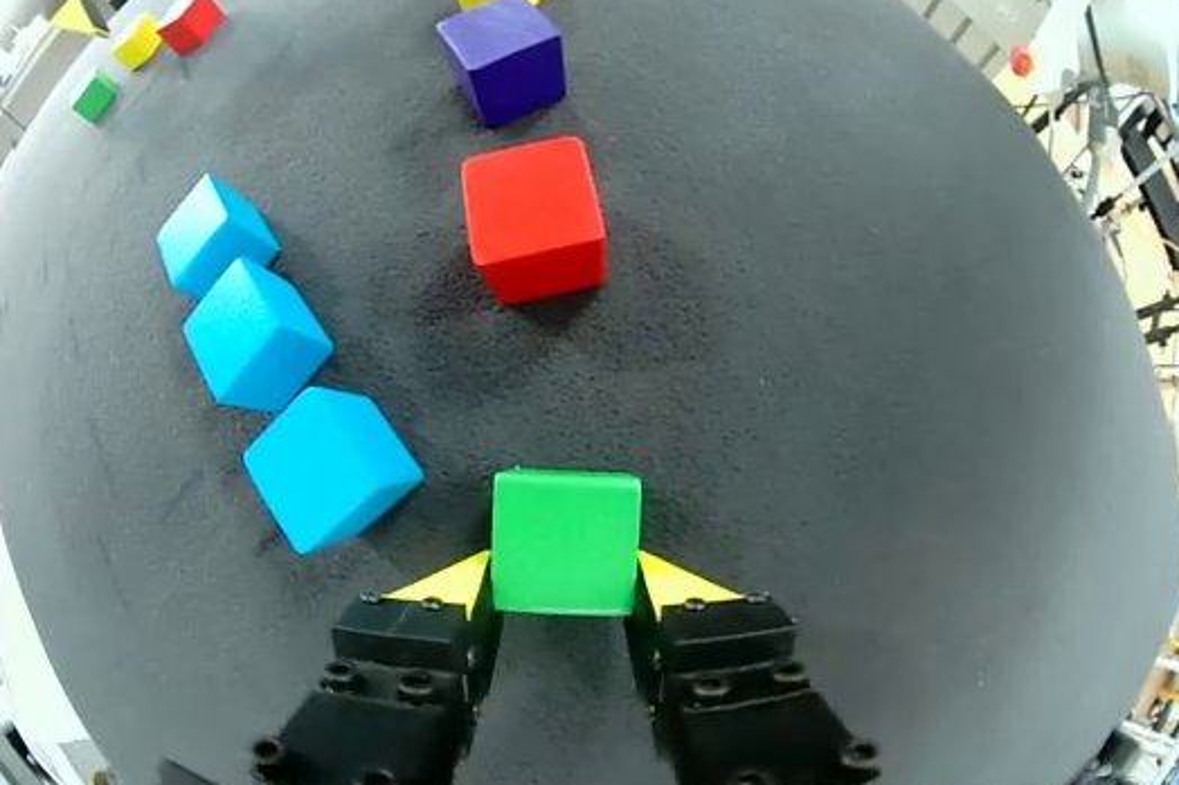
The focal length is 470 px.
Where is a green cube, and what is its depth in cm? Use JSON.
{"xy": [568, 540], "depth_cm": 9.0}
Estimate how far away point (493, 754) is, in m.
0.110
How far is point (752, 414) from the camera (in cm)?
12.2
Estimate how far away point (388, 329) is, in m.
0.132
